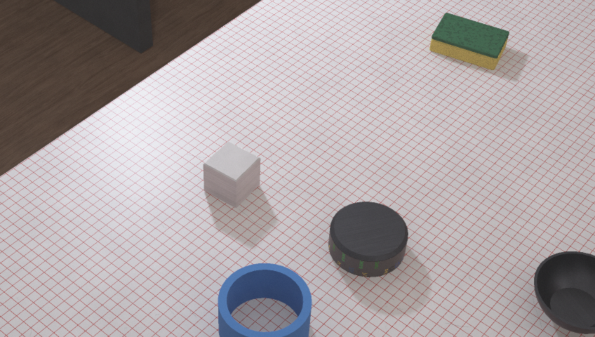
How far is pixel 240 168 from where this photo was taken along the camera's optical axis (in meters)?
1.10

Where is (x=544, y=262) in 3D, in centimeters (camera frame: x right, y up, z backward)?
(26.0, -10.0, -103.8)

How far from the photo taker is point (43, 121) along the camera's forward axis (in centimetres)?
223.2

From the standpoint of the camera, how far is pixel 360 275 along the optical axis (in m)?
1.05

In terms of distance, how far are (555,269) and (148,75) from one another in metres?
1.49

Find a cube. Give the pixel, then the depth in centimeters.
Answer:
(231,174), 109.2 centimeters

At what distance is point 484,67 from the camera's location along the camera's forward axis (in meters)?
1.31

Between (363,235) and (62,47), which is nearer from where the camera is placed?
(363,235)

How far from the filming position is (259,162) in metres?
1.12

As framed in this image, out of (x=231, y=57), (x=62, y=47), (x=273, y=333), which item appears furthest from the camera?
(x=62, y=47)

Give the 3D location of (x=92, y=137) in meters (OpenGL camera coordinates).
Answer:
(-0.248, 0.037, -1.188)

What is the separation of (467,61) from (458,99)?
0.248 feet

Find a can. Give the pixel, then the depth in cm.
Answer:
[368, 239], 105.1 cm

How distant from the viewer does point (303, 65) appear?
1.30 m

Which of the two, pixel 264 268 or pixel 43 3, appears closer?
pixel 264 268

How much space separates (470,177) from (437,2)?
13.65 inches

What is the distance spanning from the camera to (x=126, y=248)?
1.07 meters

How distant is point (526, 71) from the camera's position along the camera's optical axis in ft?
4.31

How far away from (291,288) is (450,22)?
50.9 centimetres
